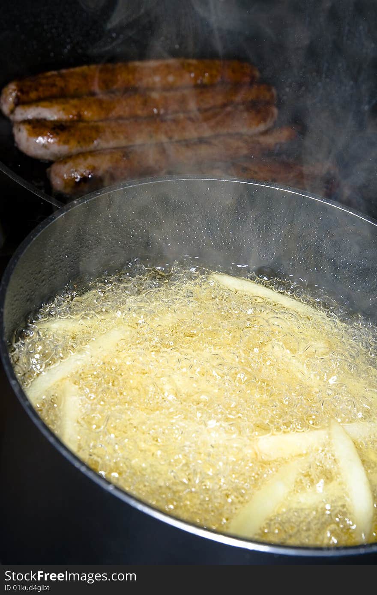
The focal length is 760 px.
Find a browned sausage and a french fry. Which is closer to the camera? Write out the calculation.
Browned sausage: at (142, 103), depth ≈ 47.9 cm
French fry: at (354, 480), depth ≈ 31.4 cm
Comparison: 31.4 < 47.9
Closer to the camera: french fry
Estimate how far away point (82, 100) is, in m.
0.467
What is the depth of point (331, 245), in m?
0.397
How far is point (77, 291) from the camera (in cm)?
38.4
